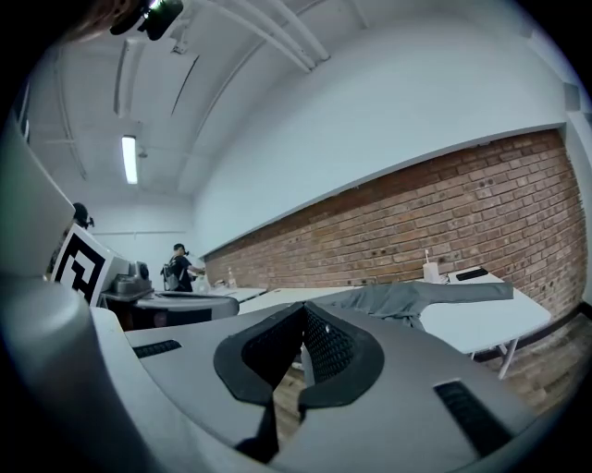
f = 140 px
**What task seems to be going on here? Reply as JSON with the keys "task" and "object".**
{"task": "handling or arranging a piece of fabric on a table", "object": "grey fabric or garment"}

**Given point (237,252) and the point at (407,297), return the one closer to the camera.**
the point at (407,297)

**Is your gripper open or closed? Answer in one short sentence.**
It looks partly open, with a gap between the two black-padded jaws.

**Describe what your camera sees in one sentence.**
A fisheye view of a white-walled room with a brick lower wall, showing a gripper in the foreground, grey fabric on white tables, and a person in dark clothing standing in the background.

